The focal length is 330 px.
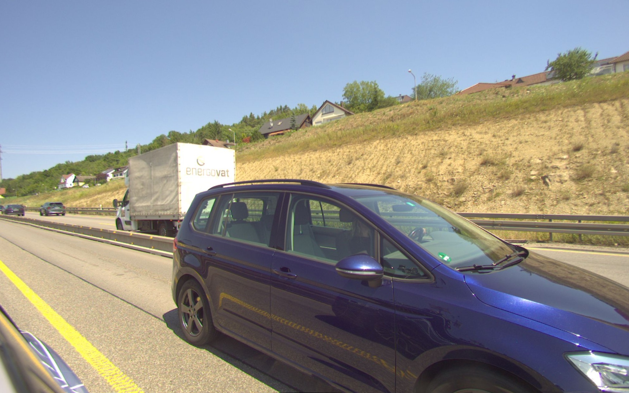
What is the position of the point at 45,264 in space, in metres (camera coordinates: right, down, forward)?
(-6.51, 1.65, 8.04)

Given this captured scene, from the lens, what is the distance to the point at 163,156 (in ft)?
37.4

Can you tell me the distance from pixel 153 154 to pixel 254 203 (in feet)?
34.5

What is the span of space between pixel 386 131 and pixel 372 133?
136 cm

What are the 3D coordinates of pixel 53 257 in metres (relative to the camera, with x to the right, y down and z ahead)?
(-7.18, 1.69, 9.18)

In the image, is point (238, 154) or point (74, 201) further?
point (74, 201)

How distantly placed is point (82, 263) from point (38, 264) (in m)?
0.98

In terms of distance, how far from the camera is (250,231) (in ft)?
15.7

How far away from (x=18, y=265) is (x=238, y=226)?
23.4ft

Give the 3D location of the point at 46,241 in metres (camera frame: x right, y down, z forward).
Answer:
(-10.69, 1.80, 13.26)

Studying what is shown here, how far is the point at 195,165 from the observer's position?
1031cm

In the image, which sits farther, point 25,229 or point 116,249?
point 25,229

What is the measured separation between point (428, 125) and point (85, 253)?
75.7ft

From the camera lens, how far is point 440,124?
24.4 metres

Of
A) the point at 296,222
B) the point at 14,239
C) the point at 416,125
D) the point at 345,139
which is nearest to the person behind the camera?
the point at 296,222

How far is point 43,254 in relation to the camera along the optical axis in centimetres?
955

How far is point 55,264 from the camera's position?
8033mm

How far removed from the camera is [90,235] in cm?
1301

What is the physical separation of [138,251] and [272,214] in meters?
8.82

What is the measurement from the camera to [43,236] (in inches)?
598

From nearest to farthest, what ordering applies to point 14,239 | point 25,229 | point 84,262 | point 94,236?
1. point 84,262
2. point 94,236
3. point 14,239
4. point 25,229

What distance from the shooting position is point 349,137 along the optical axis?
30.1 meters

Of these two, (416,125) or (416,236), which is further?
(416,125)
